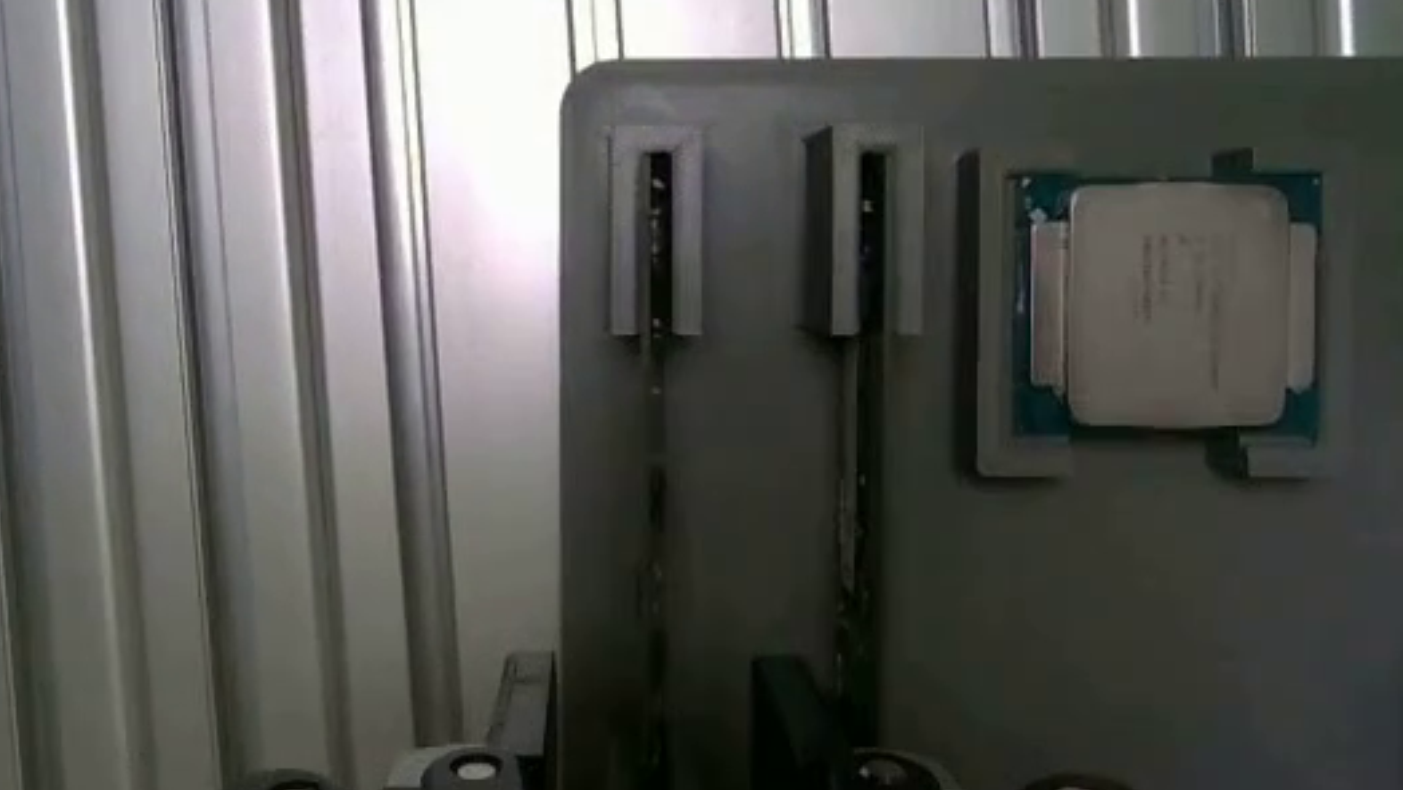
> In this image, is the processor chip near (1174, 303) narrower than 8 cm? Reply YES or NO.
YES
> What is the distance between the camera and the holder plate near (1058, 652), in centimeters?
Close to 19.5 cm.
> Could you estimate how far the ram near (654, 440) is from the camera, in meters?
Depth: 0.190 m.
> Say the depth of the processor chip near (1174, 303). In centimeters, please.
17.9 cm.
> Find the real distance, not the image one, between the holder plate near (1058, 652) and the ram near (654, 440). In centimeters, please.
roughly 8.6 cm
